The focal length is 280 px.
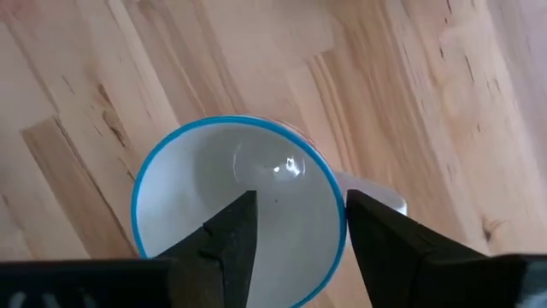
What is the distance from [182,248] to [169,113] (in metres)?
0.17

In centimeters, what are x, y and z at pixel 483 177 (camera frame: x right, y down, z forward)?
(14.5, 1.6, 19.4)

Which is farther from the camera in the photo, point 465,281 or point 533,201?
point 533,201

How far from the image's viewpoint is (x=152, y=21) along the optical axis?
0.20 m

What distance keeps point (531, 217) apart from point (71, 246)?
1.212 feet

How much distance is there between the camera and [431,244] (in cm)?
6.5

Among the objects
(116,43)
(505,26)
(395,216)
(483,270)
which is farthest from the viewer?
(116,43)

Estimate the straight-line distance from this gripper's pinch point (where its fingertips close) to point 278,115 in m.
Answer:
0.10

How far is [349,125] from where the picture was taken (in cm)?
19.8

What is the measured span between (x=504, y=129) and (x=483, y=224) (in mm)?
70

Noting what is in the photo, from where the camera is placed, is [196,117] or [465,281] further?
[196,117]

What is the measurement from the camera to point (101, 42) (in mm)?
207

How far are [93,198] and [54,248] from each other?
0.07 m

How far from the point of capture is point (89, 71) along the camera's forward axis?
0.21m

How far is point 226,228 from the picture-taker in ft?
0.24

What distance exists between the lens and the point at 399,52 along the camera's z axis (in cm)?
18.5

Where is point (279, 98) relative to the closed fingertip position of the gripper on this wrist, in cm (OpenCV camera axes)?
(-1.0, -5.9, 9.1)

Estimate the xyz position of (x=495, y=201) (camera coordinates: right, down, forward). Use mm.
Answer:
(155, 33, 196)

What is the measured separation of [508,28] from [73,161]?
33.3 cm

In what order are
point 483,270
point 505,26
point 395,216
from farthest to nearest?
point 505,26 > point 395,216 > point 483,270

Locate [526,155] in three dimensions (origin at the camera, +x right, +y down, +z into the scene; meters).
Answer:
(0.170, 0.000, 0.189)

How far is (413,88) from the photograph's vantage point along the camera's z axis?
189 mm

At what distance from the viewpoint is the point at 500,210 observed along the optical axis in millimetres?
197

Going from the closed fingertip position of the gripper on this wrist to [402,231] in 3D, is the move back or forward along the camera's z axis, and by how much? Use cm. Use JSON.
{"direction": "back", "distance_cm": 3.8}

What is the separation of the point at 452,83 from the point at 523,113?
51 mm

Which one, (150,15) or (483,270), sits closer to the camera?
(483,270)

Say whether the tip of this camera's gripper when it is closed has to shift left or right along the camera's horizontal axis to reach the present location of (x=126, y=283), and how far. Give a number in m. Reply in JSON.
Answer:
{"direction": "left", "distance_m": 0.030}
